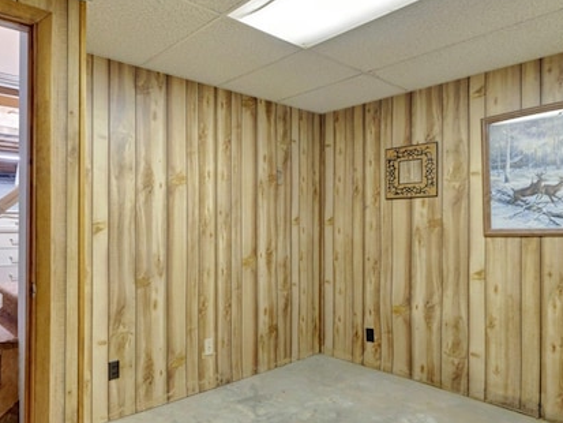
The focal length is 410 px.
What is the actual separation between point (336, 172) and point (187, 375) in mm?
2219

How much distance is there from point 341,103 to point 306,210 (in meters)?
1.00

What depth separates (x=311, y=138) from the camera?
3.95m

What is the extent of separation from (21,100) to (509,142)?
300 centimetres

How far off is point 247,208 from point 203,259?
1.97 feet

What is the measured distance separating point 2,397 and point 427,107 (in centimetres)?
345

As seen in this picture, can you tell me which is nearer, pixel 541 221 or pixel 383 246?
pixel 541 221

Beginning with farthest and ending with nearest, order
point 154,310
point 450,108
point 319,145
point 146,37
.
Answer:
point 319,145, point 450,108, point 154,310, point 146,37

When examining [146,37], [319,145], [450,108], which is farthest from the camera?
[319,145]

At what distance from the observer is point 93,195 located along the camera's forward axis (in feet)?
7.88

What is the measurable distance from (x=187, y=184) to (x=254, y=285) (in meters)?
1.03

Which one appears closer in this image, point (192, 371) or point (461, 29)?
point (461, 29)

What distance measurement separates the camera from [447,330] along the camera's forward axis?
3198mm

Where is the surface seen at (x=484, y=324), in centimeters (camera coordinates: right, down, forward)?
(140, 80, 303)

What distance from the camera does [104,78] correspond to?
8.18 feet

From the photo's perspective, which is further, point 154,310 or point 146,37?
point 154,310

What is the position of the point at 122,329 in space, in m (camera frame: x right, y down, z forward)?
(-1.04, 0.76, 2.50)

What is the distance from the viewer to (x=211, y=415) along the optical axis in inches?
100

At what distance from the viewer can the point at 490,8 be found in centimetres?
214

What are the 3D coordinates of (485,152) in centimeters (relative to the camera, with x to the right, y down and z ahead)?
(139, -40, 305)

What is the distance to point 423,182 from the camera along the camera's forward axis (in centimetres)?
335

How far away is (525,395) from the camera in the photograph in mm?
2830

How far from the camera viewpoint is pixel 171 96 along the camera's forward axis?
112 inches
